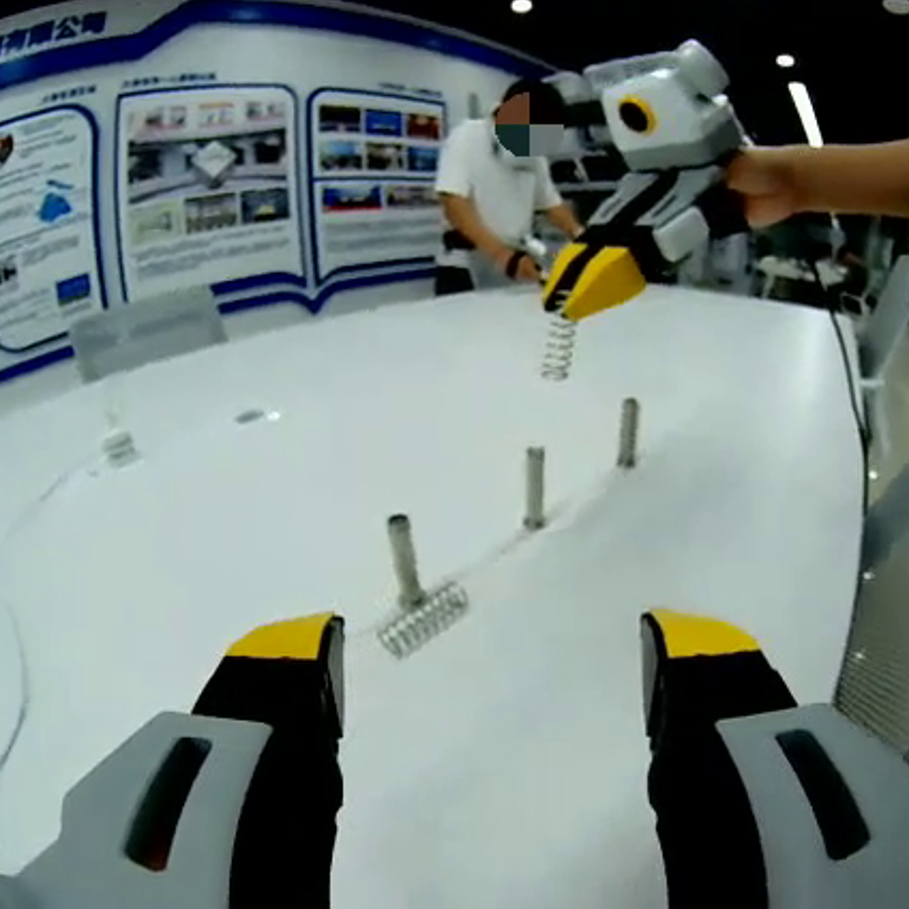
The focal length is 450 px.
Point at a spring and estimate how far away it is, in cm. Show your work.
Location: (558, 352)
Endpoints: (553, 380), (566, 319)
Span in the image = sqrt((566 - 553)**2 + (380 - 319)**2) = 62 px
Real span ~ 3.5 cm
Depth = focal length * real span / span in the image = 450 * 3.5 / 62 = 25.4 cm
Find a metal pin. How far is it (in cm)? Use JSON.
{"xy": [534, 522], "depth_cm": 29.9}
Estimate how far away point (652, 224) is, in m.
0.223
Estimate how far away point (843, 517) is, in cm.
26.6
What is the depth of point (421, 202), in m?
2.542
